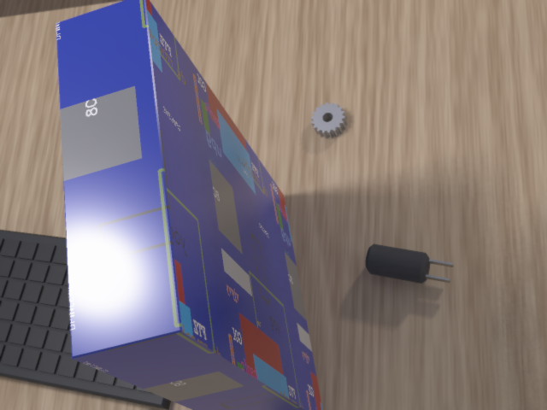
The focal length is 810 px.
> Does the gear at 331,125 sit beyond the 20 inches mark from the camera?
Options: Yes | No
Yes
> The point at 300,405 is how far from the camera?
Options: 12.4 inches | 38.0 inches | 21.7 inches | 7.1 inches
21.7 inches
> Checking: how far is the charger at 402,264 from my camera right now?
Options: 14.1 inches | 8.2 inches | 24.4 inches
24.4 inches
> What is the depth value of the point at 297,208?
Options: 27.3 inches | 19.4 inches
27.3 inches
> What's the depth to the point at 140,295?
Options: 14.8 inches | 28.8 inches | 7.6 inches
14.8 inches
